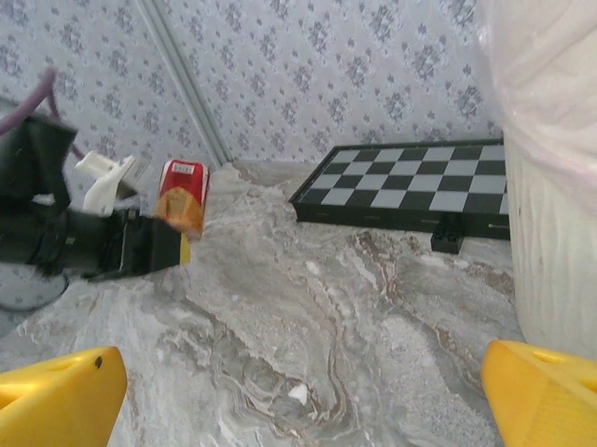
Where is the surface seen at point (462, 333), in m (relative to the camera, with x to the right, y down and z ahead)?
(0.159, 0.108, 0.354)

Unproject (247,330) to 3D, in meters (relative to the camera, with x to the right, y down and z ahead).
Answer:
(-0.064, 0.130, 0.444)

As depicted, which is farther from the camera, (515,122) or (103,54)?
(103,54)

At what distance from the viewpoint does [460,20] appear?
18.78 inches

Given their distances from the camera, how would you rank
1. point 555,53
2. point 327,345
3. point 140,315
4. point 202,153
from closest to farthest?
point 555,53 < point 327,345 < point 140,315 < point 202,153

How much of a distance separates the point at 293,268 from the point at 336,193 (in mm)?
135

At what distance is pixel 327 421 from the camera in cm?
32.7

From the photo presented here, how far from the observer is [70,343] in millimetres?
529

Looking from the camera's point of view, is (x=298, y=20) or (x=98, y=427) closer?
(x=98, y=427)

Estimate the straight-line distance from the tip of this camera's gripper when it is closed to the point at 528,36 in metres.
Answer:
0.17

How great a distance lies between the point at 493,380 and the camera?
0.294 feet

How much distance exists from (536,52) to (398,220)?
33.6cm

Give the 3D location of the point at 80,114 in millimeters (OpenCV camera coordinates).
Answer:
(-418, -210, 689)

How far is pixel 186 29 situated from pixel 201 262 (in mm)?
512

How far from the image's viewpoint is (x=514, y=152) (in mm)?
220

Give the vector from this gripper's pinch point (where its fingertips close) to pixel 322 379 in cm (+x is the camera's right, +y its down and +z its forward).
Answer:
(2.1, 12.0, 26.9)

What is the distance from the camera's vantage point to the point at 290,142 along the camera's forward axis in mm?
797

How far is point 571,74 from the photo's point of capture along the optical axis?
15.1 cm

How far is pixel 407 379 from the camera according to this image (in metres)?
0.34

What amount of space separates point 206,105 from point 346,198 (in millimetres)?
513

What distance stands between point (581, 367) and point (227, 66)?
0.81m

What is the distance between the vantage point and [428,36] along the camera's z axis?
51.1cm

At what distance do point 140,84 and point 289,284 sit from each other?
57.5 centimetres

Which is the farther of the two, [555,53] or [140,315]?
[140,315]

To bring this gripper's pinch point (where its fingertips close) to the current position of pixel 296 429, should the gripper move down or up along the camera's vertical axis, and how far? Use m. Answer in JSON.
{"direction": "down", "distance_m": 0.152}

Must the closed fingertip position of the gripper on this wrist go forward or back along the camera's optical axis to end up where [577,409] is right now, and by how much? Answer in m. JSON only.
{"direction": "back", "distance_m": 0.030}

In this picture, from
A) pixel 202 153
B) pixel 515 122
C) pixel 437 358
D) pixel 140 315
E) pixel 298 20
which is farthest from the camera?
pixel 202 153
